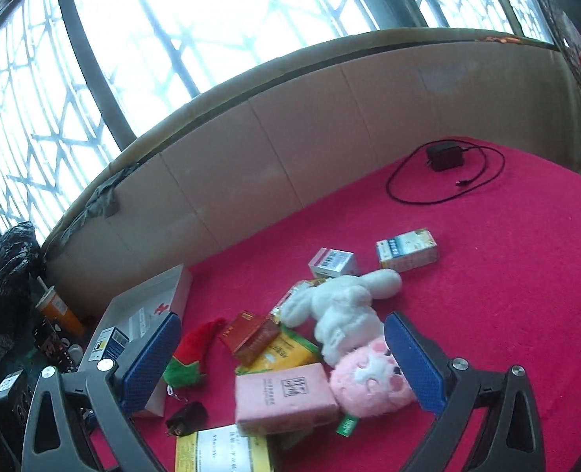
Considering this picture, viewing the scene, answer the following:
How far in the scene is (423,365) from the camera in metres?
0.068

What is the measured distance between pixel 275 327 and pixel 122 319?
1.453 feet

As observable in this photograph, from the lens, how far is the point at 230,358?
0.853ft

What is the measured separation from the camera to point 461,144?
1.356 feet

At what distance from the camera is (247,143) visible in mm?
429

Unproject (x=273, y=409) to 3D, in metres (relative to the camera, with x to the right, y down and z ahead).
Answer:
(-0.011, 0.117, 0.133)

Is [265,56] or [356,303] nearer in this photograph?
[356,303]

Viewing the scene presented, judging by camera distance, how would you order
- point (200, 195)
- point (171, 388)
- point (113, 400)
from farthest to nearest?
point (200, 195)
point (171, 388)
point (113, 400)

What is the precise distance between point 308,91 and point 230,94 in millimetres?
154

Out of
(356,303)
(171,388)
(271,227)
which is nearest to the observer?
(356,303)

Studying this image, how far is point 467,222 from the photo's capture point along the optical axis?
0.841ft

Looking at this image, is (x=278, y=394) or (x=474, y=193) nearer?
(x=278, y=394)

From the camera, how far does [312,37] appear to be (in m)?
0.524

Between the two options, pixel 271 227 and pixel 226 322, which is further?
pixel 271 227

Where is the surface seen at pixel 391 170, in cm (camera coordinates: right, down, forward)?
(21.4, -13.8, 46.6)

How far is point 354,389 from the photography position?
137 mm

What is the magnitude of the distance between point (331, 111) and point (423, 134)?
0.241 m

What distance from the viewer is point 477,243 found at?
0.736 ft

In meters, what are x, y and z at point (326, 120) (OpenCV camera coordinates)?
(0.071, -0.227, 0.435)

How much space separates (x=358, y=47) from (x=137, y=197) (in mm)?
587

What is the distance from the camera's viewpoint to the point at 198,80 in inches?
20.55

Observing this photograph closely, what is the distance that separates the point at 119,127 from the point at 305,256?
551 millimetres

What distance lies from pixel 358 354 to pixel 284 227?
1.102 ft
